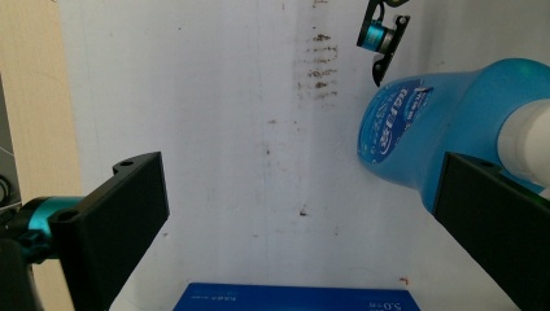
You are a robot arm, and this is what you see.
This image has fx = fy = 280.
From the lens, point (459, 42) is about 10.6 inches away.
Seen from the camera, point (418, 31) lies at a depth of 10.6 inches.
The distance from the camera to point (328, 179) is 11.7 inches.
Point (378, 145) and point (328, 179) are 3.4 inches apart.
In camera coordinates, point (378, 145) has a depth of 8.7 inches.
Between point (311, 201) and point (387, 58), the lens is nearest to point (387, 58).
